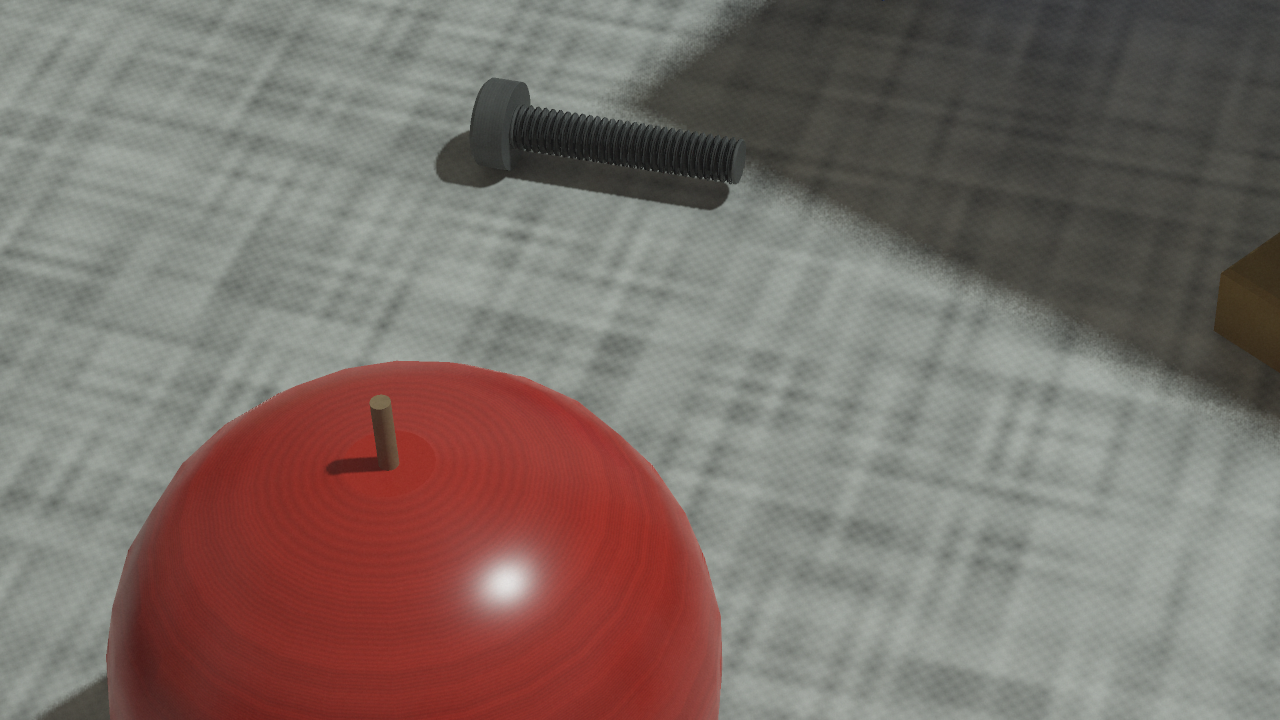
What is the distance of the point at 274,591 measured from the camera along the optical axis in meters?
0.34

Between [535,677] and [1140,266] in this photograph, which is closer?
[535,677]

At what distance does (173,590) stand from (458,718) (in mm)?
40

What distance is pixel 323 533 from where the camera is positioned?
0.35 m

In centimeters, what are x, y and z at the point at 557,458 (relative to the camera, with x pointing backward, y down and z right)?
(-35.7, 1.2, -1.0)

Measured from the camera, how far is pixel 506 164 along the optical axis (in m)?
0.50

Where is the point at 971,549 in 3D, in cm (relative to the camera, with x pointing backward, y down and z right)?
(-43.5, 2.8, 4.9)

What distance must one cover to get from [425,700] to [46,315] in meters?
0.17

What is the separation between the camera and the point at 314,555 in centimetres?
34.4

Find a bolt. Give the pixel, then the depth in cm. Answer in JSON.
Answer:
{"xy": [592, 138], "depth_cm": 49.4}

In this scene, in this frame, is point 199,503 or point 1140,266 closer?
point 199,503

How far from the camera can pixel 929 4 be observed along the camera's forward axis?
0.53m

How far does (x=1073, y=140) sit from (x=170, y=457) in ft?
0.53

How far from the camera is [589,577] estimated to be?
0.35 meters

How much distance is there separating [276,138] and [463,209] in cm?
3.9

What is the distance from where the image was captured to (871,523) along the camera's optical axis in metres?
0.44

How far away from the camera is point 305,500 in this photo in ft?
1.15

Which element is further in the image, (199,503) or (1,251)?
(1,251)
